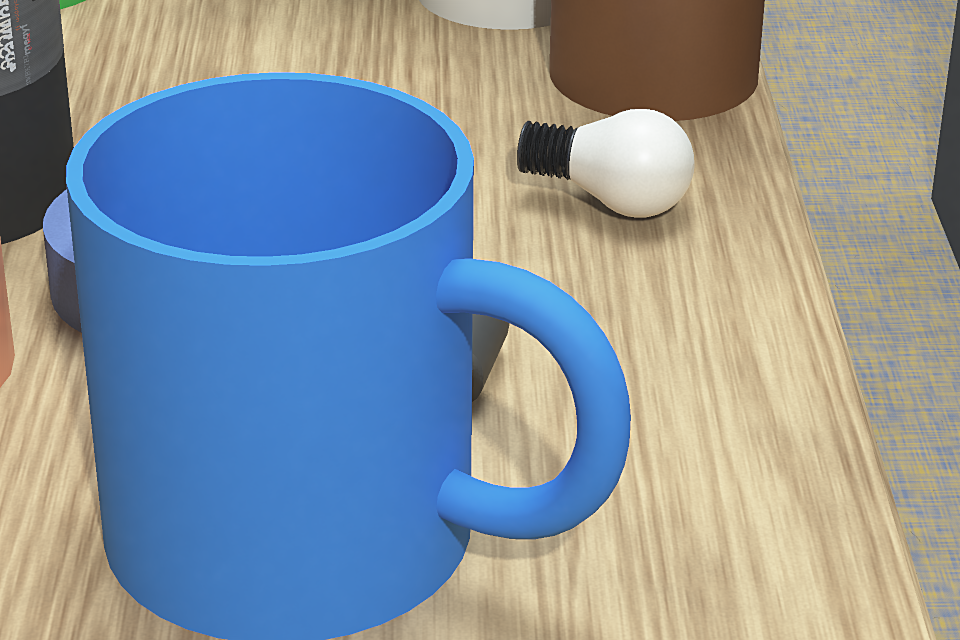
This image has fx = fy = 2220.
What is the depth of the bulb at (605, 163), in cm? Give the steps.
Physical size: about 4.5 cm
Edge pixels: (517, 163), (693, 163)
Size in pixels = 693 - 517 = 176 px
Distance = focal length * physical size / size in pixels = 2220 * 4.5 / 176 = 56.8 cm
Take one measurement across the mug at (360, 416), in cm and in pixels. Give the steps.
Physical size: about 10.9 cm
Edge pixels: (325, 75), (382, 623)
Size in pixels = sqrt((382 - 325)^2 + (623 - 75)^2) = 551 px
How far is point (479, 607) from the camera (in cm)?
43.5
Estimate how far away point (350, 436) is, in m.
0.404
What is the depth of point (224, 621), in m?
0.424
